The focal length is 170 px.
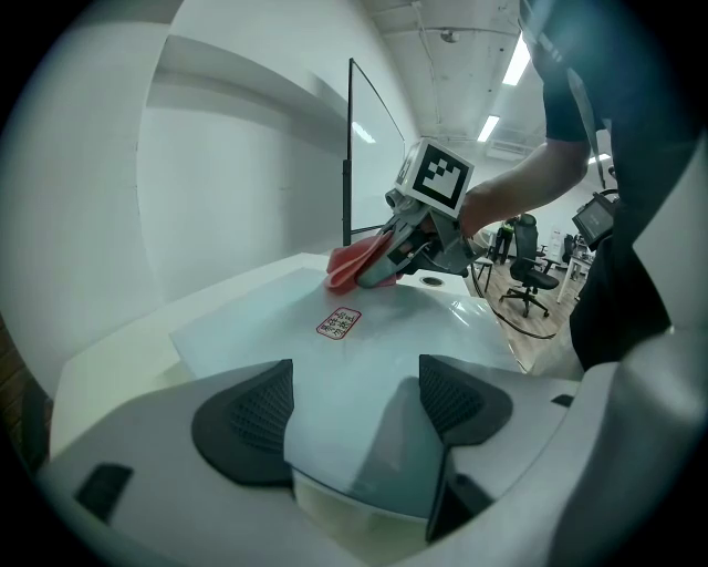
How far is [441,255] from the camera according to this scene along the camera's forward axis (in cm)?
19.5

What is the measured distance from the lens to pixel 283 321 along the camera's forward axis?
0.138m

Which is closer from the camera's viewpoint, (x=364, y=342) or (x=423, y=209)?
(x=364, y=342)

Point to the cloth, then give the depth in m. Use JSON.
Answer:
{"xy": [354, 265], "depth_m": 0.205}

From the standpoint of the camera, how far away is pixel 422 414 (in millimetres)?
78

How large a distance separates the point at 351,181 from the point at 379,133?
56.3cm

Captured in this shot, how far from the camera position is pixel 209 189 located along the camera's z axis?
1.375ft

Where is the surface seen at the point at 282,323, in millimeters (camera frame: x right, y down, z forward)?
(-62, 36, 136)

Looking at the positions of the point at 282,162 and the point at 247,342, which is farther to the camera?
the point at 282,162

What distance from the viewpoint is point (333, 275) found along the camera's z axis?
0.687 feet

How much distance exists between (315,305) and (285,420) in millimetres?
100

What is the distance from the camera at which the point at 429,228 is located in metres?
0.174

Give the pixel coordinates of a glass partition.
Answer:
(371,143)

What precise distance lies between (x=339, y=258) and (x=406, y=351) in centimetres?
12.9

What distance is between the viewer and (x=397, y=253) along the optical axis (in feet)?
0.614

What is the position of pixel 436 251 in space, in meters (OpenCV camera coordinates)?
(0.104, -0.038, 0.198)

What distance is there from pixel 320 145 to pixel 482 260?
2.307m

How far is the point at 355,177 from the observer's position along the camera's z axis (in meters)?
0.695

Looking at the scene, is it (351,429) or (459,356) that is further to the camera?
(459,356)
